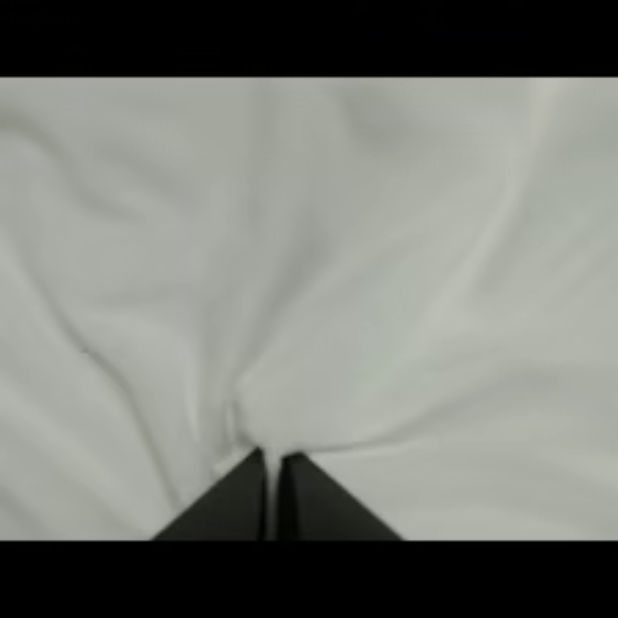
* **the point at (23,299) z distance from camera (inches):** 10
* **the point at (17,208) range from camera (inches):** 10
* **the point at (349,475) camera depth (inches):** 11
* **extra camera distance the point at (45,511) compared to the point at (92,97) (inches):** 2
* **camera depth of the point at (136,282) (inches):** 10
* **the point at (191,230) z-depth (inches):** 10
